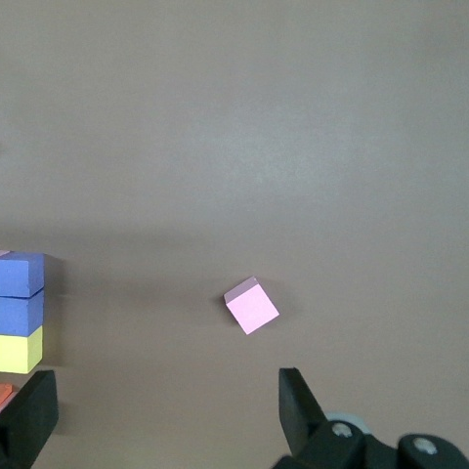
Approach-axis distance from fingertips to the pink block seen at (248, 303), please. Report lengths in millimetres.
406
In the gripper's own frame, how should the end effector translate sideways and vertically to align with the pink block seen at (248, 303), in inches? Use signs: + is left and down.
-3.9, 3.6
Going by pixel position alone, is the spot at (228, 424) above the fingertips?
no
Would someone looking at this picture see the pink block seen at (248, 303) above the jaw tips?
yes
